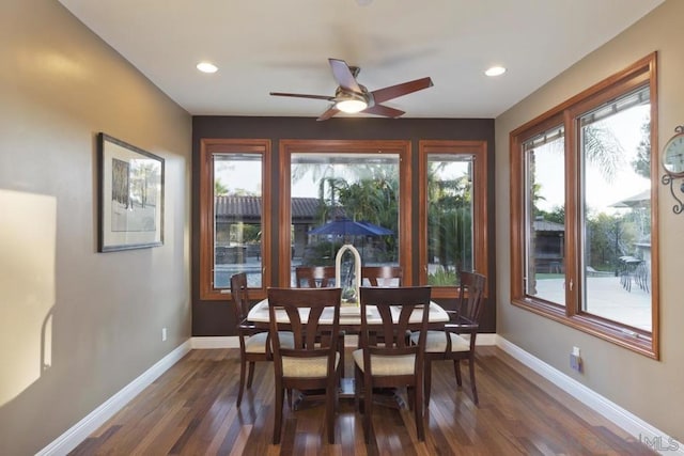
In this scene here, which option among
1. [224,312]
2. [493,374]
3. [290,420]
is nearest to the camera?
[290,420]

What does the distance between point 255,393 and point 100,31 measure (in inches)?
120

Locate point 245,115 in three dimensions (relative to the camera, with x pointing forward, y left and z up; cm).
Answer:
(461, 118, 137)

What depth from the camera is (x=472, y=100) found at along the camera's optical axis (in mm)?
4109

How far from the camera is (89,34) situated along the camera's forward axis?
2.65m

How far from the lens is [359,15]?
250 cm

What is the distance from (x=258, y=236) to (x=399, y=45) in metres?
2.74

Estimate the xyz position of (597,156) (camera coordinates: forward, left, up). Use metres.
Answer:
(3.16, -2.14, 0.60)

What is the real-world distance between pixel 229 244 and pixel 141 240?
137cm

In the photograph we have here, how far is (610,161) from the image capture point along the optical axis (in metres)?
3.02

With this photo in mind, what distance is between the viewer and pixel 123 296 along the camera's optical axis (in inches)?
122

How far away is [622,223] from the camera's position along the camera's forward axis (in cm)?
291

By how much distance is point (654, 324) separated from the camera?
96.9 inches

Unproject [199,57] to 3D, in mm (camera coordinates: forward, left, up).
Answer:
(3068, 1159, 1389)

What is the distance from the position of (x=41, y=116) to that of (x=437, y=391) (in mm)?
3514

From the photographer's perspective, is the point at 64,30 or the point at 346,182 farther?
the point at 346,182

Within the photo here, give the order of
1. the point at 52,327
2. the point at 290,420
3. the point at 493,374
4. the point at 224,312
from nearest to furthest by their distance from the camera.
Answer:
the point at 52,327, the point at 290,420, the point at 493,374, the point at 224,312

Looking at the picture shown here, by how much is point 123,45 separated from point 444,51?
2.48m

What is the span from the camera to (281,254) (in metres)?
4.62

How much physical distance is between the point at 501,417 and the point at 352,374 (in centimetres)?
135

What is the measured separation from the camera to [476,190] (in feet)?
15.6

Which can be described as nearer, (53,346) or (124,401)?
(53,346)

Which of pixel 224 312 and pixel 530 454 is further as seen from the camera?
pixel 224 312
